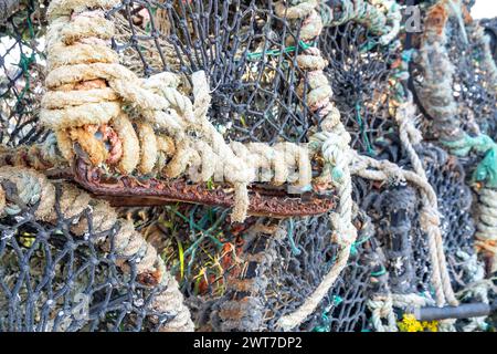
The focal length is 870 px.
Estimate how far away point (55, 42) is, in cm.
90.3
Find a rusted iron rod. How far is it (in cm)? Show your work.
Position in the image: (194, 194)
Opposite edges: (75, 180), (331, 207)
Apparent size = √((331 − 75)² + (207 − 180)²) = 257 px
Real size ≈ 30.0 cm
Distance from the camera = focal length × real size / apparent size = 870 × 30.0 / 257 = 101.6 cm
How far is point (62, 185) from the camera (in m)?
0.994
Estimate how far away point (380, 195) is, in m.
1.507
